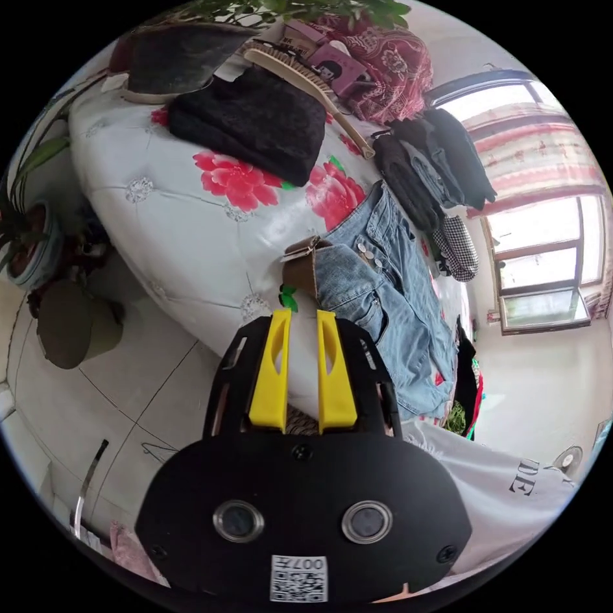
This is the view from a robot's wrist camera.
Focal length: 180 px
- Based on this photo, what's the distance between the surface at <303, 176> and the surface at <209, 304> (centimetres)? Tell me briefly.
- About 22.3 cm apart.
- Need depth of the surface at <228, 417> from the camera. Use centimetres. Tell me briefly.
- About 5.8 cm from the camera.
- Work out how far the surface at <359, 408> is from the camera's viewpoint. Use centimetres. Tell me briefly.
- Its depth is about 6.4 cm.
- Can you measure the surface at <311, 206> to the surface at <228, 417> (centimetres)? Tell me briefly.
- Straight line: 28.5 cm.
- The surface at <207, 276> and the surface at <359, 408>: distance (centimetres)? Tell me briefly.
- That's roughly 16.7 cm.
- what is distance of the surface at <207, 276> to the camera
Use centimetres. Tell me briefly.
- Around 16.1 cm.
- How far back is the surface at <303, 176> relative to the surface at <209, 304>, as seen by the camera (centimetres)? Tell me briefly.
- It's 7.1 cm deeper.
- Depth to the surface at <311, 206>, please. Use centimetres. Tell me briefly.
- That's 26.1 cm.
